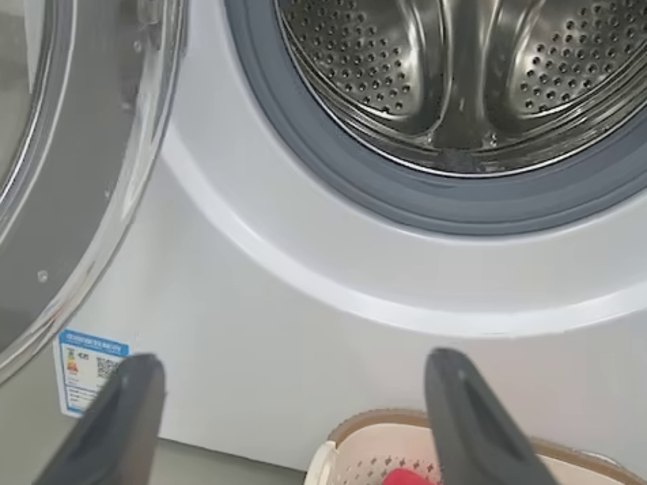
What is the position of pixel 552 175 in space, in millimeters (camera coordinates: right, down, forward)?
(166, -47, 498)

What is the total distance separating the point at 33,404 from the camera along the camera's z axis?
0.635m

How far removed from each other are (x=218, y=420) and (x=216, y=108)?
28.9cm

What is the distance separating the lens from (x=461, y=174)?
19.85 inches

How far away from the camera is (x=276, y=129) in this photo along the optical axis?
1.651 ft

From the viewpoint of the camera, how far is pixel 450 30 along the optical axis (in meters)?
0.759

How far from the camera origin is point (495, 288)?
21.09 inches

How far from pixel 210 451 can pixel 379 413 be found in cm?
19.3

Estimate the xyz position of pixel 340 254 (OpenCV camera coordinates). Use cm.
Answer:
(1.4, 1.1, 54.4)

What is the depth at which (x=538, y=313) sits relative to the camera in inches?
20.96

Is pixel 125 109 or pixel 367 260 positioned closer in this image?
pixel 125 109

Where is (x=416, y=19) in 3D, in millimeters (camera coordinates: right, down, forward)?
(102, -243, 764)

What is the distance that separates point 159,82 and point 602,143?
308mm

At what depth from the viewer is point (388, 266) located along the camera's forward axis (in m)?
0.541

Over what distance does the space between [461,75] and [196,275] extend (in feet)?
1.298

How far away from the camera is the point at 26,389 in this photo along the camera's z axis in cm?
64.5

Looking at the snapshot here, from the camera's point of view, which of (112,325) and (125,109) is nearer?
(125,109)

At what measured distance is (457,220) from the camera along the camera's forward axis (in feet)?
1.704

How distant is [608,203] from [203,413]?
0.385 metres

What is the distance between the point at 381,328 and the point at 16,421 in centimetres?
36.2
